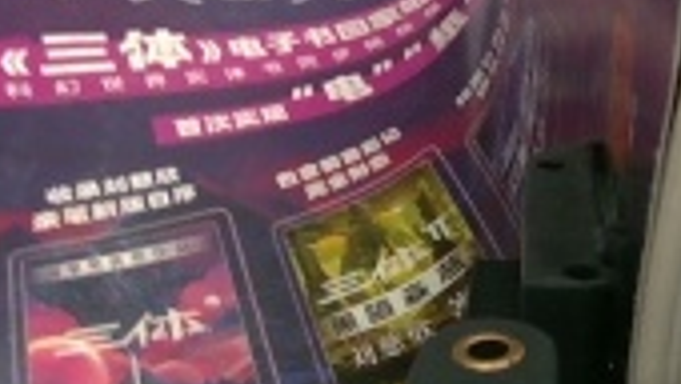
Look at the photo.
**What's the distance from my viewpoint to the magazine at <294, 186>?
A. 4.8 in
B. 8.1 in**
B

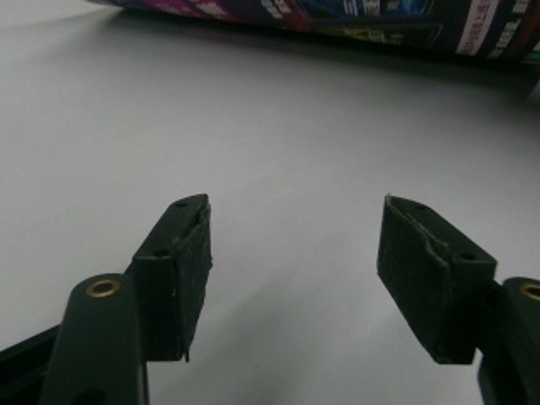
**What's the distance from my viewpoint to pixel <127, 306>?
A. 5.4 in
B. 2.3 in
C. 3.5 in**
B

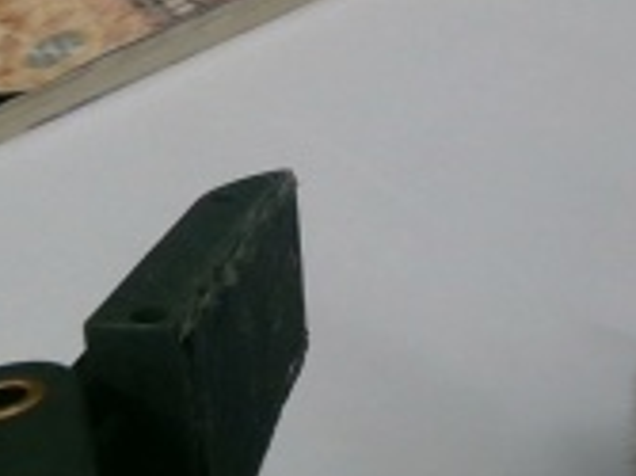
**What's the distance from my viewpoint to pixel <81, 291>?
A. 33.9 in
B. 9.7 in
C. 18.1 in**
B

